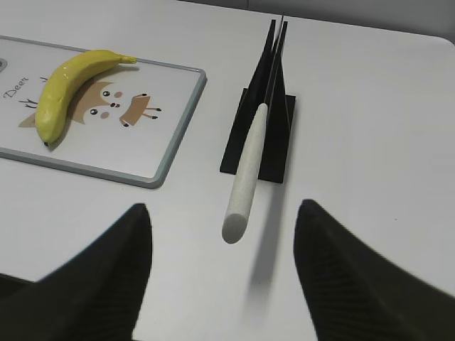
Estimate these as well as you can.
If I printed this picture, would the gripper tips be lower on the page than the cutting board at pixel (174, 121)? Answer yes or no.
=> Yes.
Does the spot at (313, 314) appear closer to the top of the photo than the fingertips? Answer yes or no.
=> No.
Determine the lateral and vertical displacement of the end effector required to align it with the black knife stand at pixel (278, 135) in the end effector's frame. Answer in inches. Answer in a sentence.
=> Move the gripper 3 inches right and 3 inches down.
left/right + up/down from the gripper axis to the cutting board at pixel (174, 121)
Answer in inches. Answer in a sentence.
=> The in-plane displacement from the gripper axis to the cutting board at pixel (174, 121) amounts to 2 inches left and 3 inches down.
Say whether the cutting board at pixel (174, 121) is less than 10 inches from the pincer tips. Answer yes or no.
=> no
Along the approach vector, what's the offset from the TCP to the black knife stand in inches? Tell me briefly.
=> Something like 12 inches.
